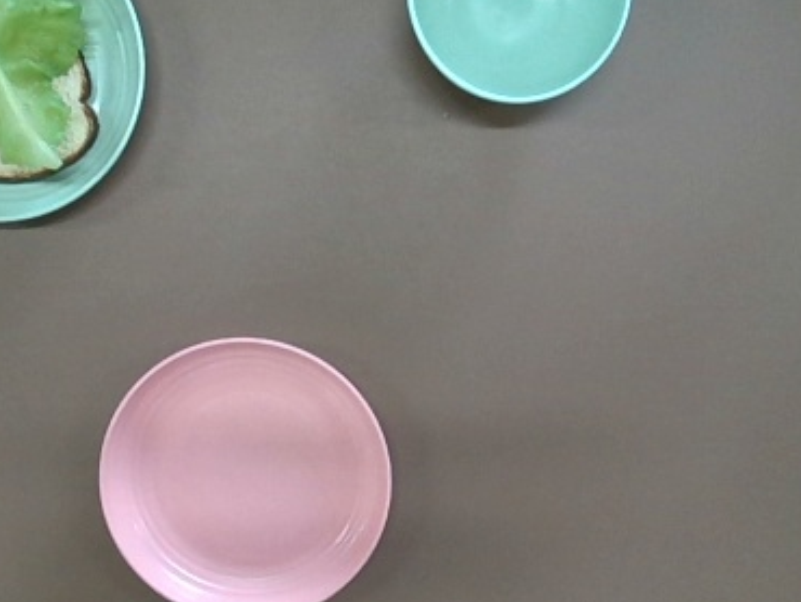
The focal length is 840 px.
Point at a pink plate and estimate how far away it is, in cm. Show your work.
Position in the image: (245, 475)
Opposite edges: (100, 479), (390, 479)
Size in pixels = 390 - 100 = 290 px
Real size: about 19.8 cm
Depth = focal length * real size / size in pixels = 840 * 19.8 / 290 = 57.4 cm
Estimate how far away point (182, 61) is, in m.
0.557
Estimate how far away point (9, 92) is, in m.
0.529
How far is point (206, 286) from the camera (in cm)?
57.7
